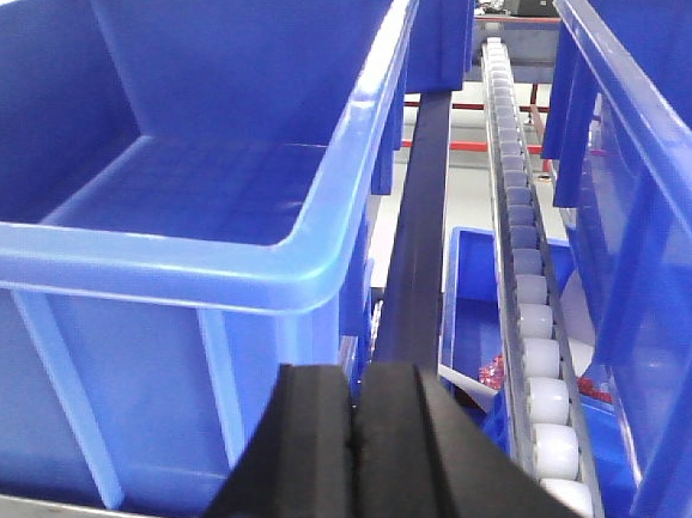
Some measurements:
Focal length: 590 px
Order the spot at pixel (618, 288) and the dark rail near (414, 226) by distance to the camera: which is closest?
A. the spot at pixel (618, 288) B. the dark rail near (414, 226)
A
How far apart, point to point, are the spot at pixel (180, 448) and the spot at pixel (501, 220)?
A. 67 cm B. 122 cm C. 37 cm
C
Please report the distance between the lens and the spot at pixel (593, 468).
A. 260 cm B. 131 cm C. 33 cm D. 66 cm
C
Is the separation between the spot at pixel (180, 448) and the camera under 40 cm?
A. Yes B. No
A
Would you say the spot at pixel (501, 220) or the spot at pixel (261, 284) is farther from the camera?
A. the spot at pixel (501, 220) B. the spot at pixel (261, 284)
A
